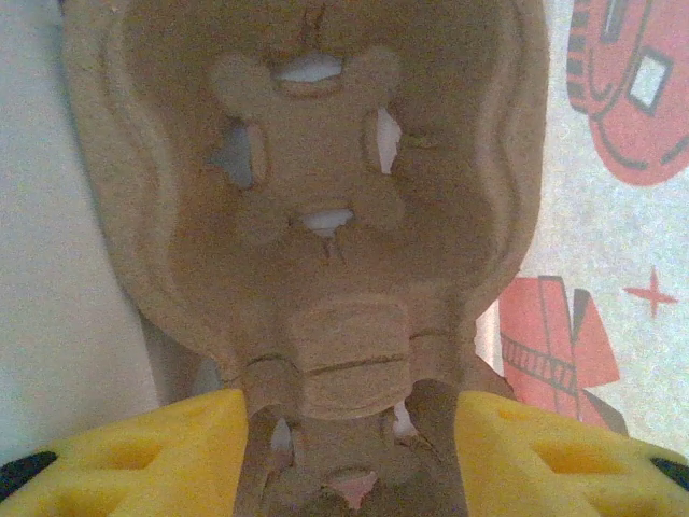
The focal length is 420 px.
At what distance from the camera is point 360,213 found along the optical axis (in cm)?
11.8

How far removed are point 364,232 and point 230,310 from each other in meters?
0.044

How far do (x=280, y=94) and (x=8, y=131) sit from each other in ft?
0.182

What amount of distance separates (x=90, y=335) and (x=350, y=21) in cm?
8.3

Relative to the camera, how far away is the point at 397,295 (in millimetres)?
98

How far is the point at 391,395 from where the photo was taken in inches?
3.44

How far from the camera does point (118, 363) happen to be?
8.6 cm

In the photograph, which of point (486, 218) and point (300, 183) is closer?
point (486, 218)

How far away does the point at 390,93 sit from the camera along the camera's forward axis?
108 millimetres

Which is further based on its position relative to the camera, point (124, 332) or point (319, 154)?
point (319, 154)

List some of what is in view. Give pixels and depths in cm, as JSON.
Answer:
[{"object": "brown moulded cup carrier", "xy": [323, 162], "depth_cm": 11.2}]

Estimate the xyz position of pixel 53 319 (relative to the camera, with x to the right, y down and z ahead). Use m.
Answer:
(-0.049, 0.010, 0.070)

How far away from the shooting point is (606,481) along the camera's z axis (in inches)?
2.21

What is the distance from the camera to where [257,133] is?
0.340ft

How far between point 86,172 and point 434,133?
0.074 metres

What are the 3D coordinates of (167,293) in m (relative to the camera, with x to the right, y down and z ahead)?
(-0.035, 0.007, 0.083)

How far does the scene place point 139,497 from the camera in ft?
0.176

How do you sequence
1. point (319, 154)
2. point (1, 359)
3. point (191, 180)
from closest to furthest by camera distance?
point (1, 359) < point (191, 180) < point (319, 154)
